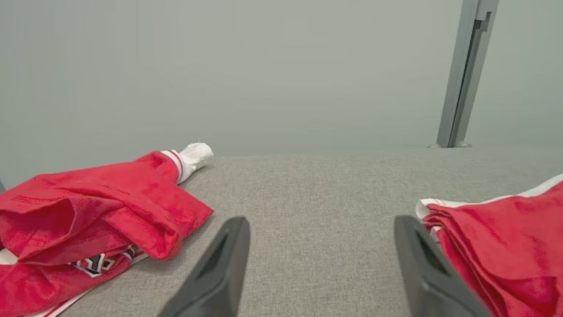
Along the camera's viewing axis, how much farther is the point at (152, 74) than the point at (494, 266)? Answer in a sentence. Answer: The point at (152, 74) is farther by 55.3 cm.
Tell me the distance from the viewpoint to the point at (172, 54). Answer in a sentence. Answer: It's 71.9 cm away.
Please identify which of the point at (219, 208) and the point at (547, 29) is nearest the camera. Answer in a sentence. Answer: That's the point at (219, 208).
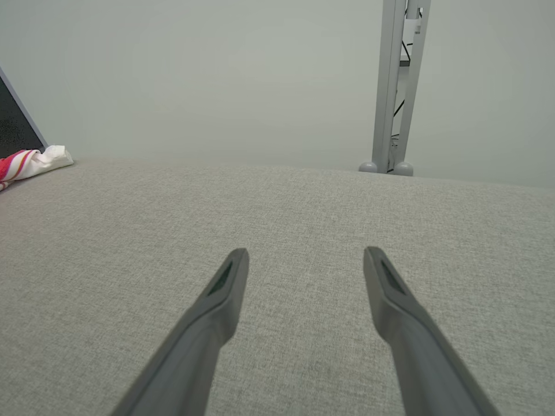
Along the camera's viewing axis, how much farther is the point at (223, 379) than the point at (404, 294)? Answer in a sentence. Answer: The point at (223, 379) is farther by 6.3 cm.
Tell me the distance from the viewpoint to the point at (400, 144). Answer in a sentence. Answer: It's 57.7 cm away.
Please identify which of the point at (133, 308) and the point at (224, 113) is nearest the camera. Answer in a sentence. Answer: That's the point at (133, 308).
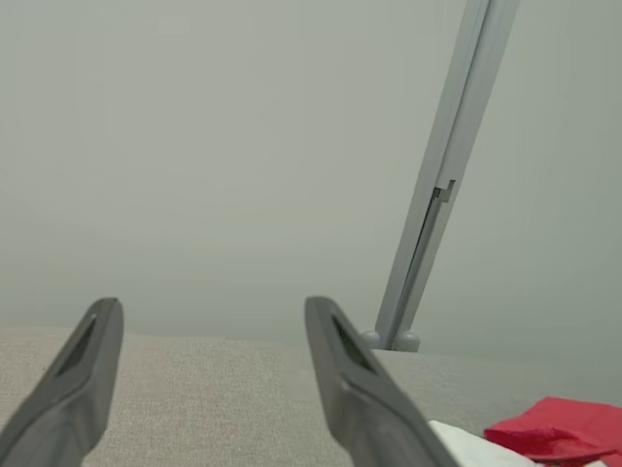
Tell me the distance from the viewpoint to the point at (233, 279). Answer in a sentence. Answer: It's 72.1 cm away.
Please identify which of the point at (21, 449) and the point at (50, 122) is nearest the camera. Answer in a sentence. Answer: That's the point at (21, 449).
